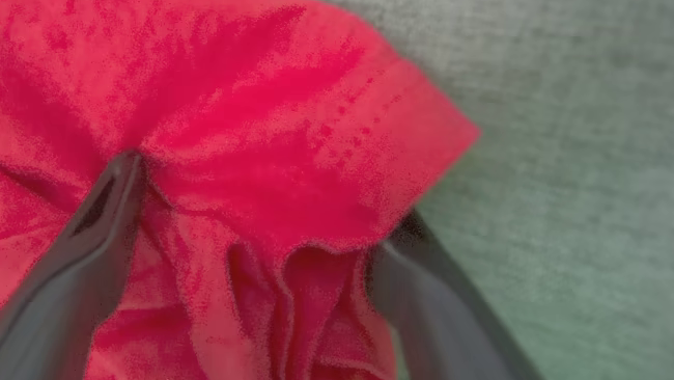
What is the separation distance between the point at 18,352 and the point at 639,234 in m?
0.094

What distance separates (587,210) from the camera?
0.299 feet

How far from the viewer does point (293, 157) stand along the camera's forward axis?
0.093 metres

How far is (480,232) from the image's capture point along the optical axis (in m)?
0.094

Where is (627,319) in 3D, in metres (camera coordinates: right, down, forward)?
(0.047, 0.021, 0.095)

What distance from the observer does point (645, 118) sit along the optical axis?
0.087m

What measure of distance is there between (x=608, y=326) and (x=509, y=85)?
0.143 ft

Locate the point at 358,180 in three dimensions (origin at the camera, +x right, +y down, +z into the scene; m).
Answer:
(0.003, -0.002, 0.091)

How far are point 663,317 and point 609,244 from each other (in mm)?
15

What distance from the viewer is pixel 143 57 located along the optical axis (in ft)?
0.298

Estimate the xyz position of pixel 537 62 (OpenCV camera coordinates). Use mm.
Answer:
(32, -21, 86)

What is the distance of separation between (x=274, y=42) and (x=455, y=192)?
4.1cm

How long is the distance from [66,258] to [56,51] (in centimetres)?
4.7

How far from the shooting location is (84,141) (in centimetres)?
10.0

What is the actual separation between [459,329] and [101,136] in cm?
7.6

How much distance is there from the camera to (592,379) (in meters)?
0.098

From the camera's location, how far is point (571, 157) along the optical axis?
0.293ft

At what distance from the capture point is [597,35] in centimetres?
8.4
